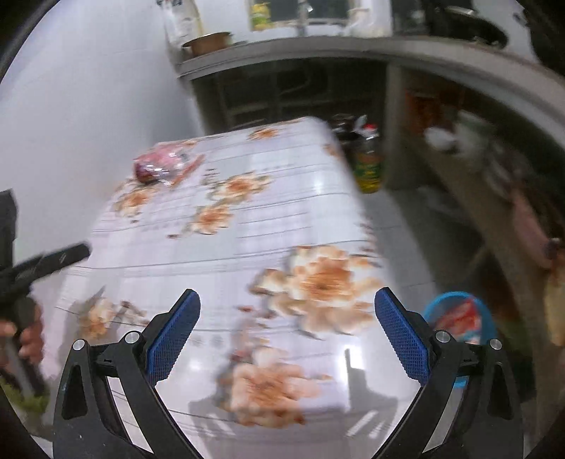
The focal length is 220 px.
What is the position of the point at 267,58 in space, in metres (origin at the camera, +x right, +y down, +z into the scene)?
(-0.094, -0.808, 0.765)

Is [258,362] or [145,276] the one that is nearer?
[258,362]

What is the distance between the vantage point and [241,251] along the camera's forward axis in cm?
27.4

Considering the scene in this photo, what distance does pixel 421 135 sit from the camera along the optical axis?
0.699 metres

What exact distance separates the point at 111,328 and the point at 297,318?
0.254m

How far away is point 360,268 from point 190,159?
43.2 cm

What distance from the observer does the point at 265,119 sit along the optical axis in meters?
1.343

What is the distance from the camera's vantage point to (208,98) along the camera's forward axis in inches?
42.40

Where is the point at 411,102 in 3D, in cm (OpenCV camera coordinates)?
(51.1, -53.9, 67.0)

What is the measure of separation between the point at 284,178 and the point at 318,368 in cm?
30.4

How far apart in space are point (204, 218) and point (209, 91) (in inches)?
47.21

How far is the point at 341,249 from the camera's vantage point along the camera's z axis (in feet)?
0.833

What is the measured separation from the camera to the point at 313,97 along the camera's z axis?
3.797 feet

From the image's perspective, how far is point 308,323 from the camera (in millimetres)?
198

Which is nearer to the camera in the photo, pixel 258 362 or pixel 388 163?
pixel 258 362

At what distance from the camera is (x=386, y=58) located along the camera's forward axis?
65.1 cm

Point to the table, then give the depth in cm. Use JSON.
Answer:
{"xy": [247, 226], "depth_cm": 30.5}

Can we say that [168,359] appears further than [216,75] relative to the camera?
No

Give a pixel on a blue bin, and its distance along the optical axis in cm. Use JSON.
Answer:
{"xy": [459, 317], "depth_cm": 37.1}
